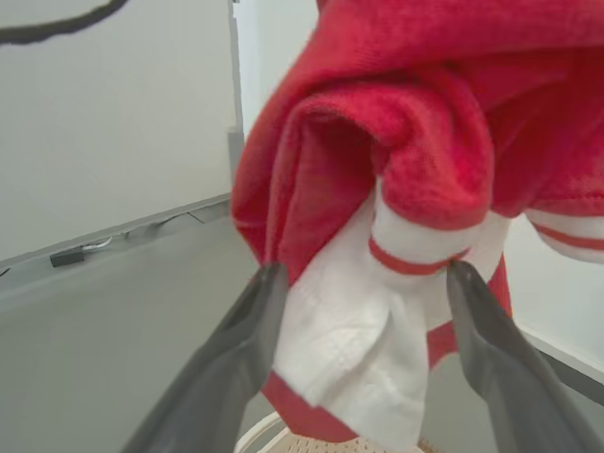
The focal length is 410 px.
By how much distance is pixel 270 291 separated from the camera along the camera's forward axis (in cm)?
9.9

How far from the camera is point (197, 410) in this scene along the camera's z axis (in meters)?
0.068

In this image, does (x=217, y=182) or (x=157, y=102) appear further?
(x=217, y=182)

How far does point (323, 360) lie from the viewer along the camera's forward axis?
109mm

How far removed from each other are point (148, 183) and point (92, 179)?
98 mm

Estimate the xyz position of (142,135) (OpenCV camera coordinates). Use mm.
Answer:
(-284, -162, 808)

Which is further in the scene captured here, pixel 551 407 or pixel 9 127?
pixel 9 127

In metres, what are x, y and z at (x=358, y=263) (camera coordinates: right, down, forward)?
(0.016, 0.010, 0.113)

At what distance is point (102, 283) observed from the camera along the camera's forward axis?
822 mm

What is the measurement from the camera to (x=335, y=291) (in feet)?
0.373

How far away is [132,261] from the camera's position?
0.904m

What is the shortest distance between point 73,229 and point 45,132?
0.566ft

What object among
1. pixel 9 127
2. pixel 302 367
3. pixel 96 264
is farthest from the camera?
pixel 96 264

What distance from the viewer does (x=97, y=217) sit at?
809 millimetres

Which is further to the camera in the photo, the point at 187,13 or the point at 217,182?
the point at 217,182

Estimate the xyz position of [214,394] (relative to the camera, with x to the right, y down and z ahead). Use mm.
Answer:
(-15, 30, 72)

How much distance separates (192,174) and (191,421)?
2.874 feet

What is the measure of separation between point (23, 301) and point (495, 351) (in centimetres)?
87.7

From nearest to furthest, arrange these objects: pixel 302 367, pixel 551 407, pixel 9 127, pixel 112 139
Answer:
pixel 551 407 → pixel 302 367 → pixel 9 127 → pixel 112 139

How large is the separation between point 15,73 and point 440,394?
0.812 metres

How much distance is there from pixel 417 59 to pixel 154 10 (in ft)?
2.540

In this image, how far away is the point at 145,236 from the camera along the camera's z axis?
92.7cm

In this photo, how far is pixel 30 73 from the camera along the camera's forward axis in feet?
2.172
